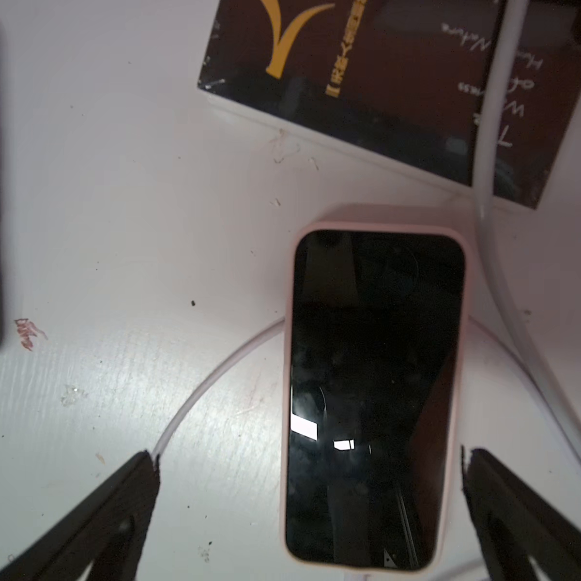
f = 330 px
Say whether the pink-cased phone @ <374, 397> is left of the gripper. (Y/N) N
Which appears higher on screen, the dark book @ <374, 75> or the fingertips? In the image, the dark book @ <374, 75> appears higher than the fingertips.
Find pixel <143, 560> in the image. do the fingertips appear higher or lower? In the image, the fingertips appear higher than pixel <143, 560>.
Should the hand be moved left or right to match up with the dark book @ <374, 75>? My answer: right.
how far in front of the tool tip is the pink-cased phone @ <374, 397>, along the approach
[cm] About 4.3 centimeters.
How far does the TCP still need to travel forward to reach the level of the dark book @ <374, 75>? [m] 0.087 meters.
